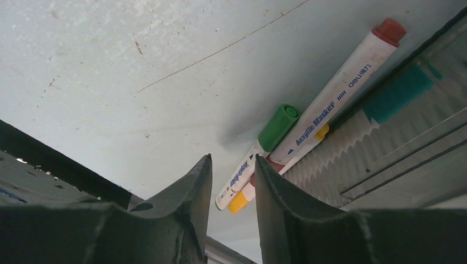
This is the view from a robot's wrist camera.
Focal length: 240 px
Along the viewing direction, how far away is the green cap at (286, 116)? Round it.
approx. 13 cm
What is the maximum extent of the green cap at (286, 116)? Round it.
approx. 3 cm
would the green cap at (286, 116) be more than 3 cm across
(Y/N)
N
